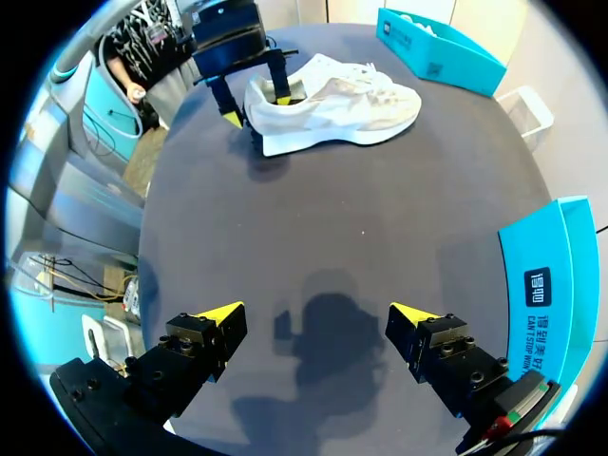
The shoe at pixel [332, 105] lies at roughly 21.6 cm from the camera.
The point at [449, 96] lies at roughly 32.5 cm from the camera.
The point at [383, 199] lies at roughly 26.1 cm from the camera.
